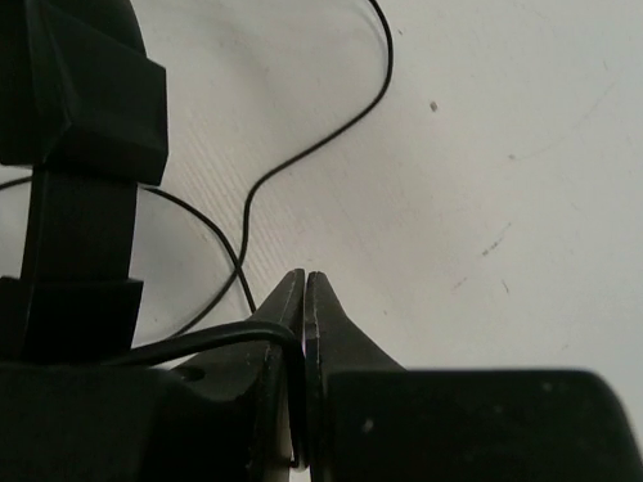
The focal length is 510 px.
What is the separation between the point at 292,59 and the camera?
0.321 meters

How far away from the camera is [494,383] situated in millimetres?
34

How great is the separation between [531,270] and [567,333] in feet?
0.202

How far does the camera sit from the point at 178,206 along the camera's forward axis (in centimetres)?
30.7

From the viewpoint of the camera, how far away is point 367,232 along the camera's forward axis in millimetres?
342

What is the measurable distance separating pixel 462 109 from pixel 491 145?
3.5 cm

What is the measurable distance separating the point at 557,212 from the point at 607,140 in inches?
2.94

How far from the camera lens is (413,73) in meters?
0.345

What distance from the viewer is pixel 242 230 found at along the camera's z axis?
1.047ft

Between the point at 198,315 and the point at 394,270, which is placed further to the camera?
the point at 394,270

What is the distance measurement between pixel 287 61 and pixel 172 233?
0.430 feet

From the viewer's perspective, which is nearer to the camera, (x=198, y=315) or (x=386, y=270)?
(x=198, y=315)

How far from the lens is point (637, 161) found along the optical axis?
0.403 m

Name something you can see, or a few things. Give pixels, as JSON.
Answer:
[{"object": "thin cord", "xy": [340, 131]}]

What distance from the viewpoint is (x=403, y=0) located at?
34.0 cm

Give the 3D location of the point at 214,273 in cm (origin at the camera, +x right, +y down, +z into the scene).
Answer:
(-6.7, 2.0, 31.6)

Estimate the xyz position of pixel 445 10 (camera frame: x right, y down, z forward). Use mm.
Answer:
(88, -163, 349)
